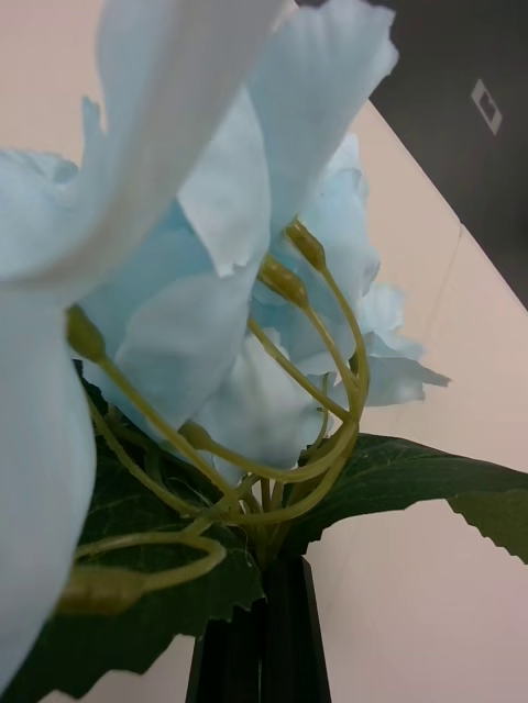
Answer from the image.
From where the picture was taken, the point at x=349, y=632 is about 7.9 inches away.
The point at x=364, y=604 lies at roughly 8.2 inches from the camera.
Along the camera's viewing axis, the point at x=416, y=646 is 8.9 inches out.
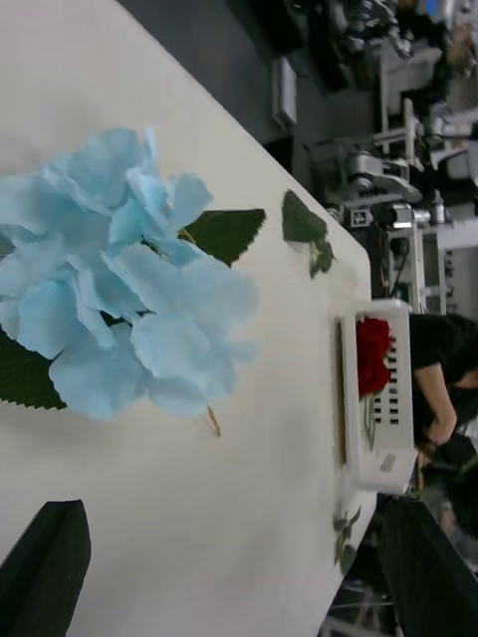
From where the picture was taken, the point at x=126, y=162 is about 7.1 inches away.
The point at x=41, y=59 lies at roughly 9.2 inches from the camera.
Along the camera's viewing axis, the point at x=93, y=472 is 9.9 inches out.
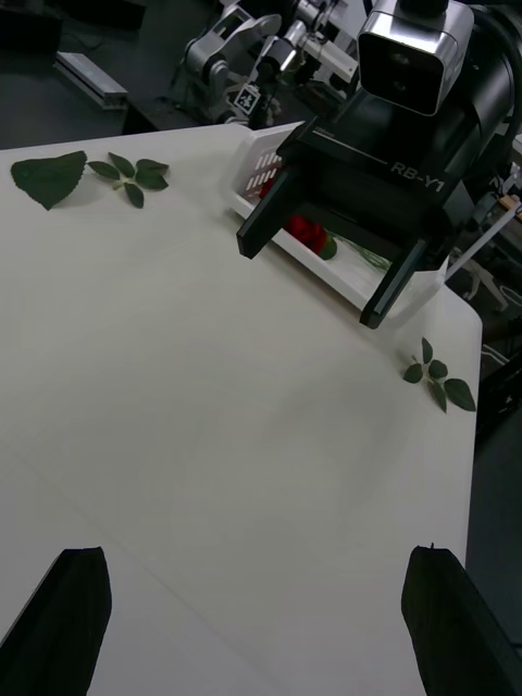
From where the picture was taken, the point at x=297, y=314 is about 23.8 inches away.
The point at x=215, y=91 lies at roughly 78.5 inches from the camera.
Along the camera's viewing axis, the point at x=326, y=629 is 13.4 inches out.
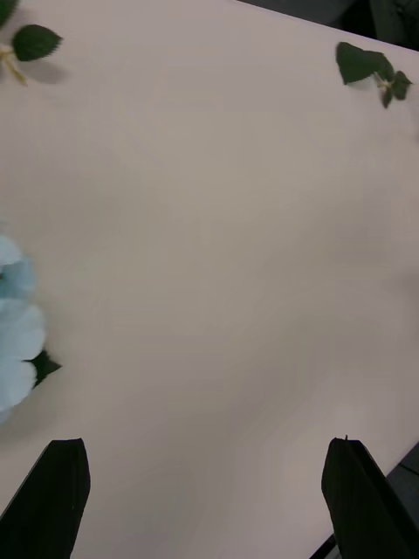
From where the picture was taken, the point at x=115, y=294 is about 13.0 inches away.
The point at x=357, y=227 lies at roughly 21.8 inches from the camera.
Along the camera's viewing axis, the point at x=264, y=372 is 16.1 inches out.
